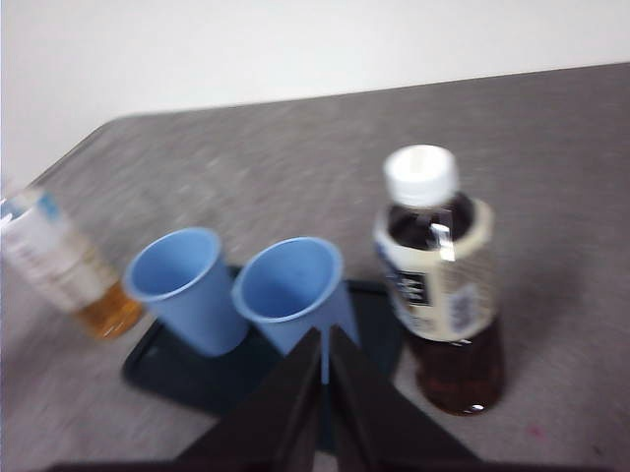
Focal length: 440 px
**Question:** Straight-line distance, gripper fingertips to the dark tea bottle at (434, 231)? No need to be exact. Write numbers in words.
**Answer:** Twelve centimetres

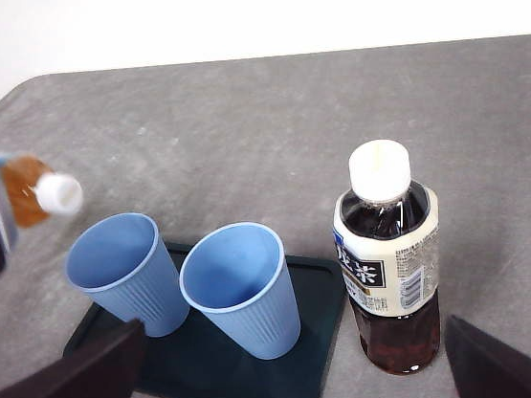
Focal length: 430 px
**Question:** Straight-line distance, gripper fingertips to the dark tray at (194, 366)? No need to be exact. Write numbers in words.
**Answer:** Thirty centimetres

